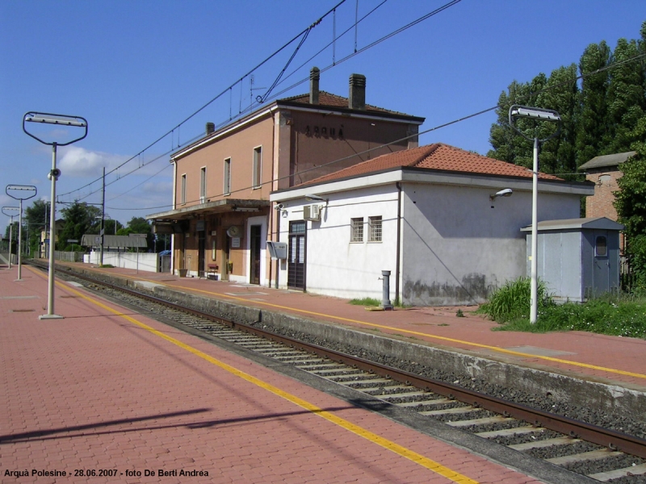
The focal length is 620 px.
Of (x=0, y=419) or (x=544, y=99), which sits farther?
(x=544, y=99)

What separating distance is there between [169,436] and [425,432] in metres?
2.54

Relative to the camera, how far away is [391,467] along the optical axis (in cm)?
512

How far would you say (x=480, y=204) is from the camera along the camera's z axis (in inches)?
735

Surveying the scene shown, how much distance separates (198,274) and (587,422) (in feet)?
98.0

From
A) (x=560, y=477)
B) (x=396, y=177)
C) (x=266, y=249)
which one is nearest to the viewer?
(x=560, y=477)

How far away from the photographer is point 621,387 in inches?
281

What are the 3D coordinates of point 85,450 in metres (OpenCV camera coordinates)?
(-2.03, 1.78, 5.27)

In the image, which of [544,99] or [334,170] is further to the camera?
[544,99]

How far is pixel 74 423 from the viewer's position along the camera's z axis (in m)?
6.08

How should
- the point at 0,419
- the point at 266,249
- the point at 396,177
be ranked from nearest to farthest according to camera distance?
1. the point at 0,419
2. the point at 396,177
3. the point at 266,249

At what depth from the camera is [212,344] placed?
465 inches

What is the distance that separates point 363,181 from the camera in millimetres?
18828

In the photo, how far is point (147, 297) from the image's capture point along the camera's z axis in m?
23.7

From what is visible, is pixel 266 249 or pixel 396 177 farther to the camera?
pixel 266 249

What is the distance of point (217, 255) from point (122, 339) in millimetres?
20177

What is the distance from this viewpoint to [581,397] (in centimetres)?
761

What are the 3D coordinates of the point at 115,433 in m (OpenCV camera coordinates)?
(-1.95, 1.80, 5.78)

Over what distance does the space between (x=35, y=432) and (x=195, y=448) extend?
62.0 inches

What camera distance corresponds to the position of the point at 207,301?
808 inches

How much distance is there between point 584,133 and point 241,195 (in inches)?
1028

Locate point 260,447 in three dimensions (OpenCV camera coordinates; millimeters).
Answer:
(-564, 1853, 5559)

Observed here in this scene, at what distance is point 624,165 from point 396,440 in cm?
1917
